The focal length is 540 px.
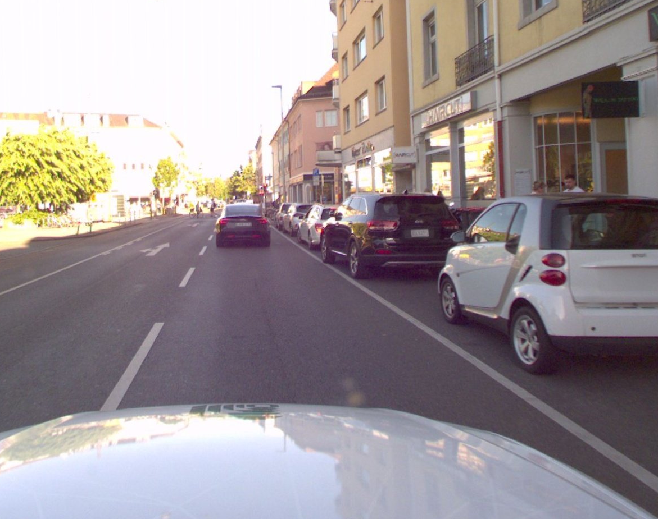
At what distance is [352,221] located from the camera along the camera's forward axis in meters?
10.9

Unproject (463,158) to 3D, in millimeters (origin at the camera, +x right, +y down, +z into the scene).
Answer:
(4008, -3146, 17777)

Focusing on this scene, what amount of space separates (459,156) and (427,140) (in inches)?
135

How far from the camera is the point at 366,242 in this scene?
34.1 feet

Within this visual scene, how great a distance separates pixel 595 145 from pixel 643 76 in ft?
12.8

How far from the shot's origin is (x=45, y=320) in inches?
269

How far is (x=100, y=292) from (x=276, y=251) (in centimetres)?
845

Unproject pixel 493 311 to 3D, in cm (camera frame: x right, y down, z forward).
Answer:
(157, 48, 596)

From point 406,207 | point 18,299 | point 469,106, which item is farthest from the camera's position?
point 469,106

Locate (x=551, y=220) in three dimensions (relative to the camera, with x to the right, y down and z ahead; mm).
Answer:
(1849, -361, 5140)

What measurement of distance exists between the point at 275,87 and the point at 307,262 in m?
22.3

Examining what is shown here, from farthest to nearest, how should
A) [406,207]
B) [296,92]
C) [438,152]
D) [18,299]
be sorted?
[296,92] > [438,152] > [406,207] > [18,299]

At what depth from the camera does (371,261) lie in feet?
33.6

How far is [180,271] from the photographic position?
11.8 meters

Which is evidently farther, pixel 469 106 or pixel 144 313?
pixel 469 106

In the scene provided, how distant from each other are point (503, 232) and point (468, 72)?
11.8 metres

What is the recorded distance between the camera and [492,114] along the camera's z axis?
50.2 feet

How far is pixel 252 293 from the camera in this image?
9.04 metres

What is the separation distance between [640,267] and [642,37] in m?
6.55

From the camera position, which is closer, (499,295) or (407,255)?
(499,295)

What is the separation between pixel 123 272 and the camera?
11582mm

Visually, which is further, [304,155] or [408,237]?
[304,155]

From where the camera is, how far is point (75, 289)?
9.37 m
